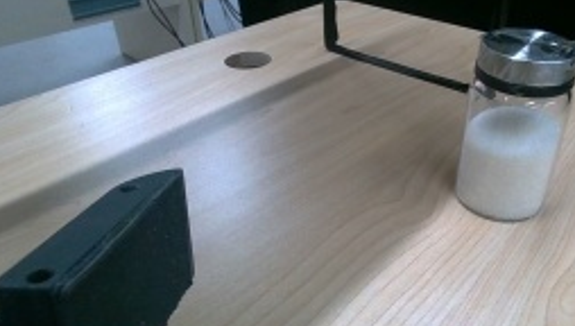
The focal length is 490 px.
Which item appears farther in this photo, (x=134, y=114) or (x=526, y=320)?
(x=134, y=114)

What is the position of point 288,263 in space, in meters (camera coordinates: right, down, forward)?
(0.002, 0.060, 0.298)

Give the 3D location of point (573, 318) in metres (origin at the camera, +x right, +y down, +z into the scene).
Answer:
(0.150, 0.082, 0.240)

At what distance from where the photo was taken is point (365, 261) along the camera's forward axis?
0.292 meters

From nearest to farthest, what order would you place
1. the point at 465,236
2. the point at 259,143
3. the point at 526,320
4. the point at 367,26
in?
1. the point at 526,320
2. the point at 465,236
3. the point at 259,143
4. the point at 367,26

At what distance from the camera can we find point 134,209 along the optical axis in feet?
0.261

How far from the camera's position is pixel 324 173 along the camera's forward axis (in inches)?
14.70

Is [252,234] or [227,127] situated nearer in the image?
[252,234]

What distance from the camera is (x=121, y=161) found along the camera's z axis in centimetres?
41.4

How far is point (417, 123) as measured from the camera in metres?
0.426

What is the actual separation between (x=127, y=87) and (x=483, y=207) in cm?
38.4

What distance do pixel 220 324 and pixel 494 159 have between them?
185 millimetres

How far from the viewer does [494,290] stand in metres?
0.262

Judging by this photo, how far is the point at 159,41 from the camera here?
79.29 inches

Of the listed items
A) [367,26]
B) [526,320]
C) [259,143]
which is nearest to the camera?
[526,320]

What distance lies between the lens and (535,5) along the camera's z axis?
972mm

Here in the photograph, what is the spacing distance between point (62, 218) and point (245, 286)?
150 millimetres

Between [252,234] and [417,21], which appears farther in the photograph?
[417,21]

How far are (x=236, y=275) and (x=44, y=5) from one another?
1.504m

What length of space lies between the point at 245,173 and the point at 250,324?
14.3 centimetres

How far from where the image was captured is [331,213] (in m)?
0.333

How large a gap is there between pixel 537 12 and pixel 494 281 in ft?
2.970

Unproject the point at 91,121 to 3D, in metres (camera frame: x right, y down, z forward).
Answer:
(-0.177, -0.039, 0.479)
